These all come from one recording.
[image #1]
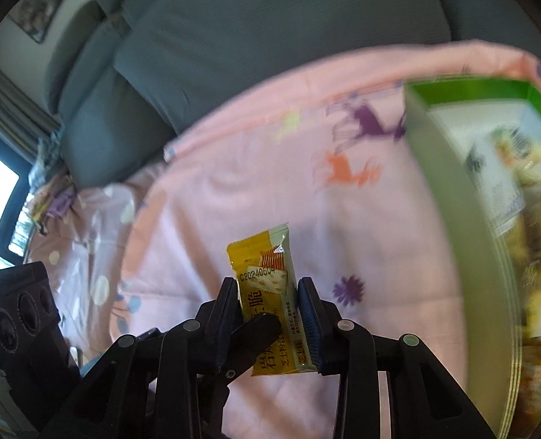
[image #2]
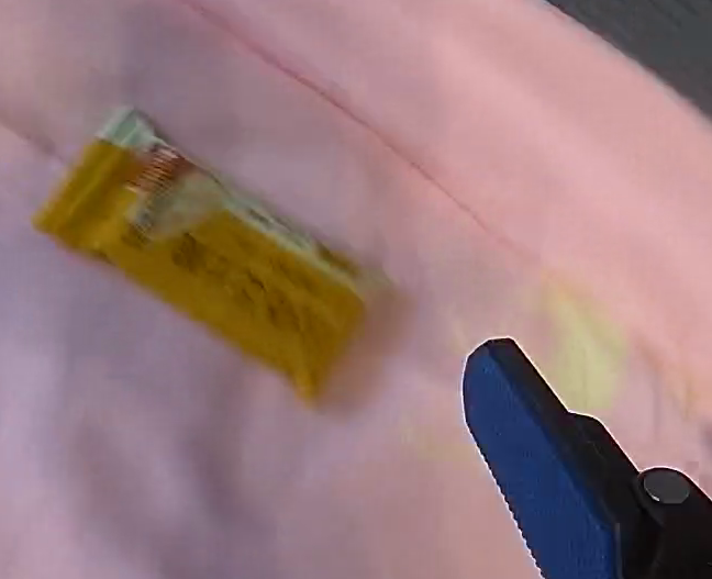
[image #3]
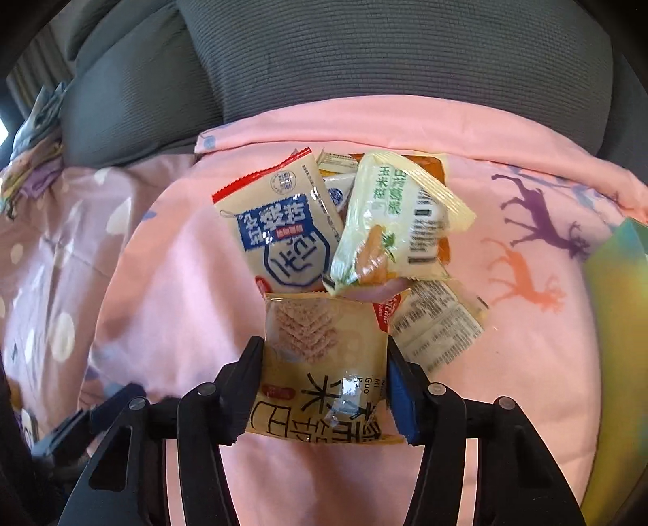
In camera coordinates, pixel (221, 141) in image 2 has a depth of 7.6 inches.
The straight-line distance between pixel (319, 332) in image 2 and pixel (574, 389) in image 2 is 3.6 inches.
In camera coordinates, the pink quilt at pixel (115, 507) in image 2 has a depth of 6.4 inches.
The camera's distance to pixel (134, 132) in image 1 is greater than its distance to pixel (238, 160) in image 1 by 5.9 inches.
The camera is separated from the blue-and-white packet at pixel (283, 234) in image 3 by 6.0 inches.
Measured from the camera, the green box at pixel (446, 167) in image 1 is 4.5 inches away.
